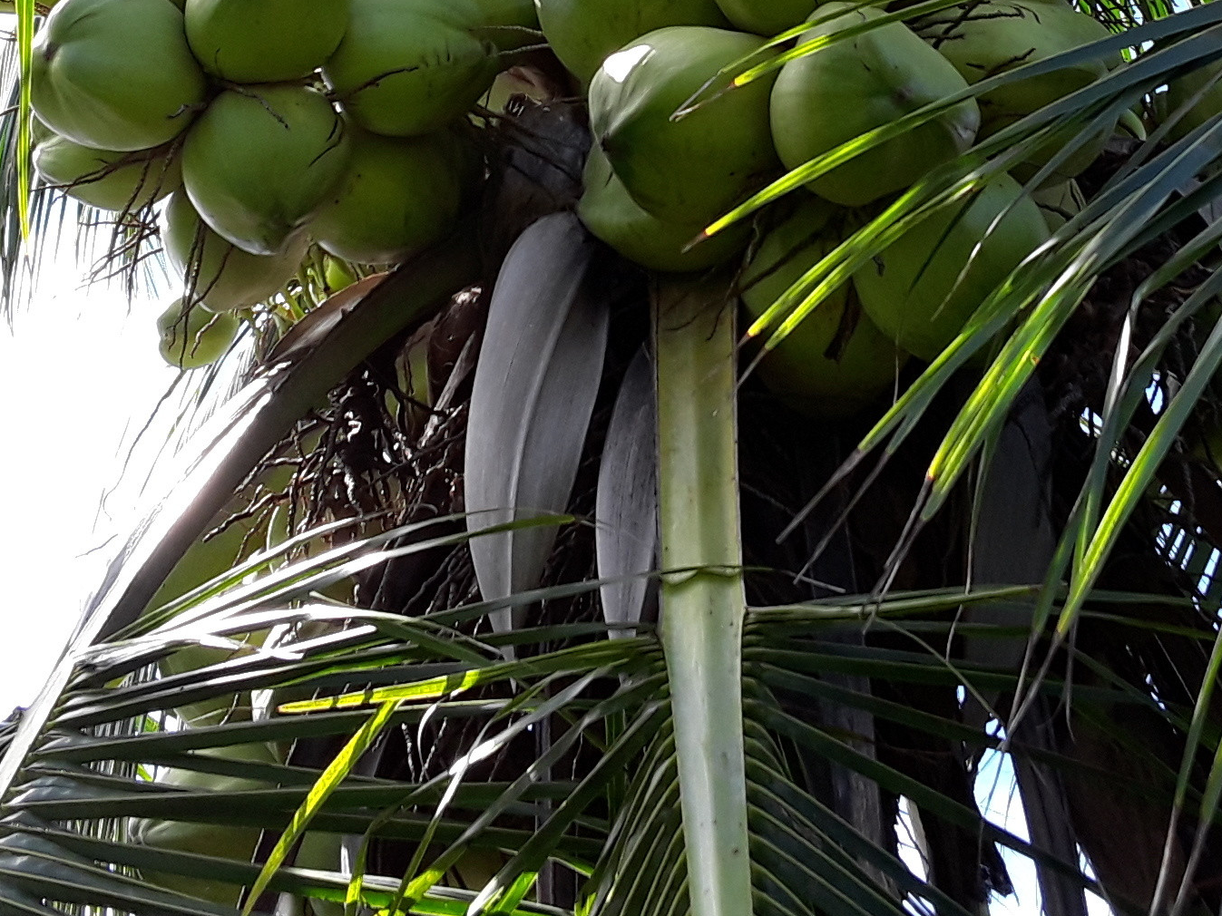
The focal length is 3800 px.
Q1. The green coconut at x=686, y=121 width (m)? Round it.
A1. Somewhere near 0.2 metres.

